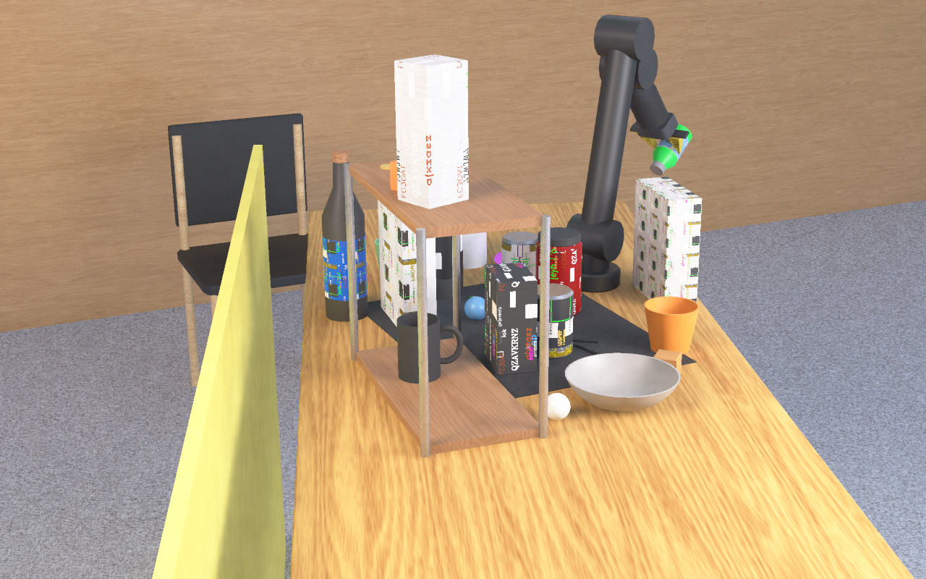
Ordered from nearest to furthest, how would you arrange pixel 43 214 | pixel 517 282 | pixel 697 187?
pixel 517 282 → pixel 43 214 → pixel 697 187

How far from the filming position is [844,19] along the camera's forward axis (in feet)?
19.417

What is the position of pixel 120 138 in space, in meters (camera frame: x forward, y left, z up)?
(4.820, 1.215, 0.535)

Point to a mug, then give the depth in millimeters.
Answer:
[411,347], 2099 millimeters

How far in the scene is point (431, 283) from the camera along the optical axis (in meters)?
2.328

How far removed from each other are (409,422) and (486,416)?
0.373 ft

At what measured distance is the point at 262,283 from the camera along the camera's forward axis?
2862 millimetres

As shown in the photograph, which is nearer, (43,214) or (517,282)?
(517,282)

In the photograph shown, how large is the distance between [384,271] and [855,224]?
407.4cm

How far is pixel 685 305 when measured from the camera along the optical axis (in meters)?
2.291

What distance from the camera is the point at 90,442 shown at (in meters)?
3.989

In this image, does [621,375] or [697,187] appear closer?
[621,375]

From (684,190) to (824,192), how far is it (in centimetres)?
391.9

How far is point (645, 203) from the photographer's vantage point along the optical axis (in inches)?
98.19

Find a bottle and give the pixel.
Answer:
(339, 248)

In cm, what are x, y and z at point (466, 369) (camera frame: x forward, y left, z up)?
(217.0, -0.5, -12.8)

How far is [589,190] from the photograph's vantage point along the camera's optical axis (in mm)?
2540

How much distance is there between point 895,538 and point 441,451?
1.917 meters

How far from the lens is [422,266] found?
1811 millimetres
